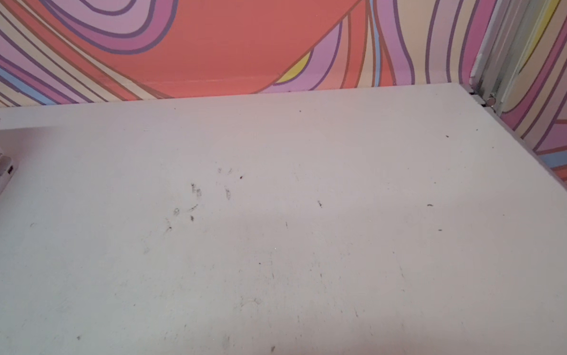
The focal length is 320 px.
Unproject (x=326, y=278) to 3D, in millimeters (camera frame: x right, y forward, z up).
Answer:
(28, 199, -61)

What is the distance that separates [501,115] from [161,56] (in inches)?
16.38

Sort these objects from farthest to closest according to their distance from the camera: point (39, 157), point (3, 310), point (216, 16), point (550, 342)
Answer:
point (216, 16) → point (39, 157) → point (3, 310) → point (550, 342)

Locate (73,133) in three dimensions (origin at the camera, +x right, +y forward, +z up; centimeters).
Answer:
(-20.3, 33.6, 3.7)

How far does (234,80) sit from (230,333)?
0.310 meters

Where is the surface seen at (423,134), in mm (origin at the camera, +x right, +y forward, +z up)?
(146, 330, 40)

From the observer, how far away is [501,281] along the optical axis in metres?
0.193

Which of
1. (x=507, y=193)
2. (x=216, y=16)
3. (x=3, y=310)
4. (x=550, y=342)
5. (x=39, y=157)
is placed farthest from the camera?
(x=216, y=16)

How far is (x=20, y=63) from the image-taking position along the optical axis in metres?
0.401

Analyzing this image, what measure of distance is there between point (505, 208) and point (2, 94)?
1.796 feet

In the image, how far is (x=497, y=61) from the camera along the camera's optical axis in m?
0.399

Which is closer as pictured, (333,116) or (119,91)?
(333,116)

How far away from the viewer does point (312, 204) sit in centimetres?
25.2

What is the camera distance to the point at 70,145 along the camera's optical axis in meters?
0.320

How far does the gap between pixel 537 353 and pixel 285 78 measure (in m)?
0.358

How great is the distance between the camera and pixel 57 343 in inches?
6.80

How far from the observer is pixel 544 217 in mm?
238

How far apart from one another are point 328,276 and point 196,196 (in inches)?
4.93

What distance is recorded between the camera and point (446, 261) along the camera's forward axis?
0.207 metres

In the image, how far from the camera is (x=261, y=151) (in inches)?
12.19

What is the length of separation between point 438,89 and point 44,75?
18.59 inches

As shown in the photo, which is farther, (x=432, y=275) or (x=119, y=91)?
(x=119, y=91)

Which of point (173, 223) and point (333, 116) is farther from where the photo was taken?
point (333, 116)
